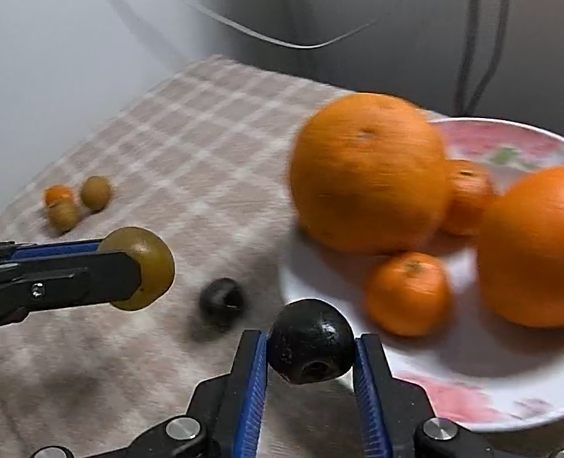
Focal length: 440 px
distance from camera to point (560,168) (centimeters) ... 15.0
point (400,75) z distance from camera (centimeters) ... 47.5
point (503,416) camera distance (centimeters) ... 12.4
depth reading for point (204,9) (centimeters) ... 45.8
